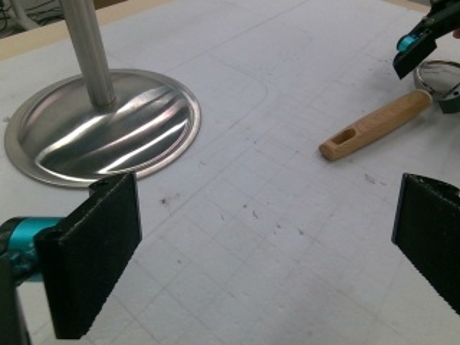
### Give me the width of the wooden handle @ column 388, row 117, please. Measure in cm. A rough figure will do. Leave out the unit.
2

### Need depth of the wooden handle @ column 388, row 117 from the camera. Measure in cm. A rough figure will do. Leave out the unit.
25

